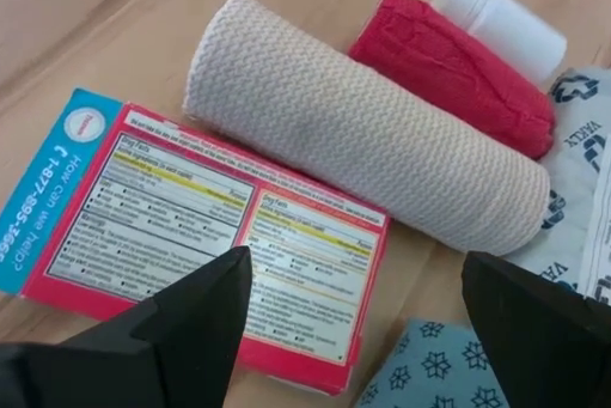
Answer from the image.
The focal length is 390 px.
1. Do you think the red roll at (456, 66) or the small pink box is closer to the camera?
the small pink box
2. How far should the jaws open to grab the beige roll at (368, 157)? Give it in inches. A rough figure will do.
2in
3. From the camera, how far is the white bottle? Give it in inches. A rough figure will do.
8in
